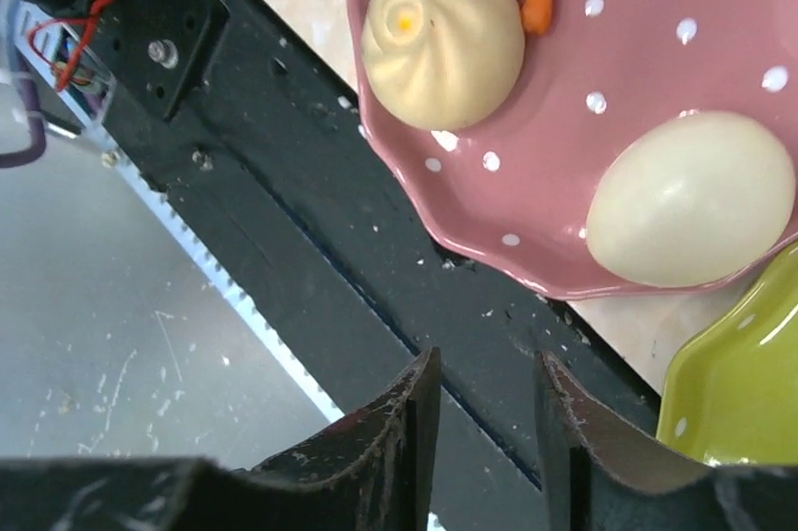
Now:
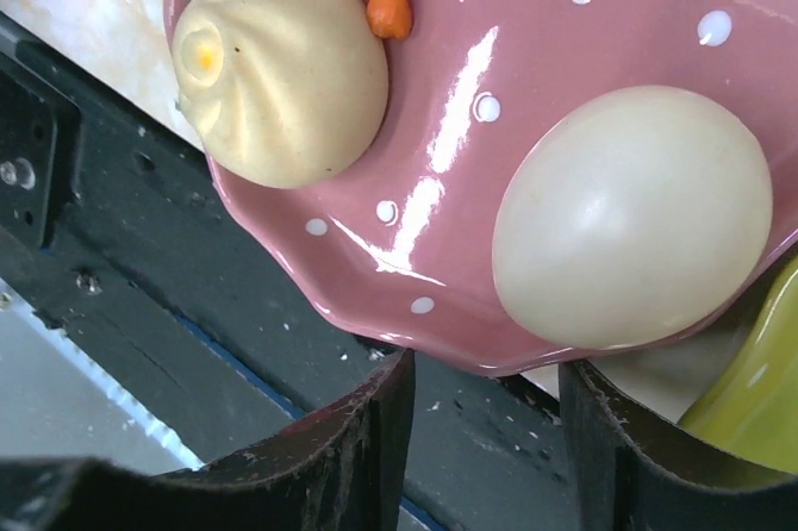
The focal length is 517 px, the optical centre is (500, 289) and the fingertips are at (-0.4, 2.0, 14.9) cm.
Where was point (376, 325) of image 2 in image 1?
[471, 248]
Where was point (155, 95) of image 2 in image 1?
[302, 15]
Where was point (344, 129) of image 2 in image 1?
[485, 95]
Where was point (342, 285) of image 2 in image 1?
[448, 212]
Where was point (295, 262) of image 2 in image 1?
[415, 188]
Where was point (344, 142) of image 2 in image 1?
[482, 104]
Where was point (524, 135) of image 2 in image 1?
[622, 127]
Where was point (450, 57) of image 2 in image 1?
[574, 58]
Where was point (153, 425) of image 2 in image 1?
[231, 290]
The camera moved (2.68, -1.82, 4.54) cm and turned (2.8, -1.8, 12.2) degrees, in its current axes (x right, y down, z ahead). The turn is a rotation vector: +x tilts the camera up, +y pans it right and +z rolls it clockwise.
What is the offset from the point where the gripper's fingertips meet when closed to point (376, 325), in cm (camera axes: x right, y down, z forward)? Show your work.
In image 1: (471, 248)
Lens distortion: small
With the camera's turn undone = (471, 248) rotated by (-2.8, 1.8, -12.2) degrees = (482, 279)
Disparity in x = 482 − 376 = 106 px
Pixels from centre = 482 − 500 = -18 px
Depth = (focal length × move right − pixels from centre × move ahead) / disparity = (517 × 2.68 − (-18) × 4.54) / 106 = (1385.56 − (-81.72)) / 106 = 1467.28 / 106 = 13.8 cm
Right of the camera = (x − centre x) × depth / focal length = (376 − 500) × 13.8 / 517 = -3.3 cm
Down from the camera = (y − centre y) × depth / focal length = (325 − 289) × 13.8 / 517 = 1.0 cm
From the fingertips = (right, down, depth) − fingertips = (-3.3, 1.0, 13.8) − (-0.4, 2.0, 14.9) = (-2.9, -1.0, -1.1) cm
Between the fingers? maybe
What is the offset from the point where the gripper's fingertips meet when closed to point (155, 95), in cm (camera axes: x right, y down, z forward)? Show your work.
In image 1: (302, 15)
Lens distortion: small
With the camera's turn undone = (302, 15) rotated by (-2.8, 1.8, -12.2) degrees = (276, 94)
Disparity in x = 276 − 155 = 121 px
Pixels from centre = 276 − 500 = -224 px
Depth = (focal length × move right − pixels from centre × move ahead) / disparity = (517 × 2.68 − (-224) × 4.54) / 121 = (1385.56 − (-1016.96)) / 121 = 2402.52 / 121 = 19.9 cm
Right of the camera ≈ -13.5 cm
Down from the camera ≈ -7.6 cm
From the fingertips = (right, down, depth) − fingertips = (-13.5, -7.6, 19.9) − (-0.4, 2.0, 14.9) = (-13.1, -9.6, 5.0) cm
Between the fingers? no
